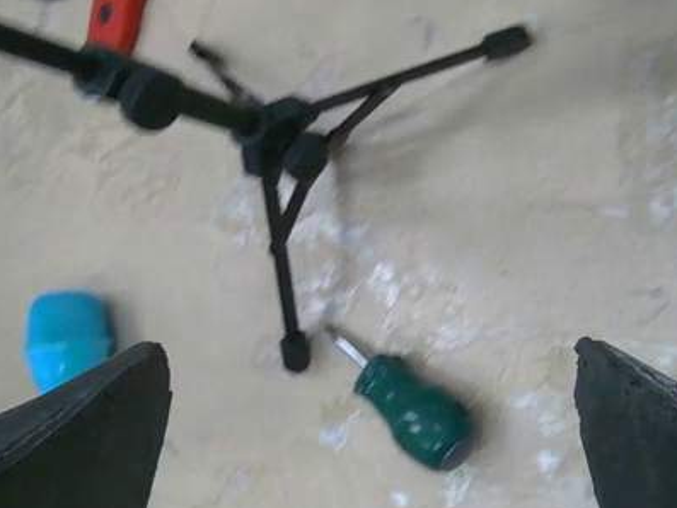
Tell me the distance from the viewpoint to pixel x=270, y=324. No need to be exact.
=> Approx. 16 inches
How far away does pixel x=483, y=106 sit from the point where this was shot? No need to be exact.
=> Approx. 14 inches
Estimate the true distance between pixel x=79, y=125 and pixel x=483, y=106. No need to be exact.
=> Approx. 11 inches
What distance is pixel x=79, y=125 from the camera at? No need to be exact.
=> Approx. 20 inches
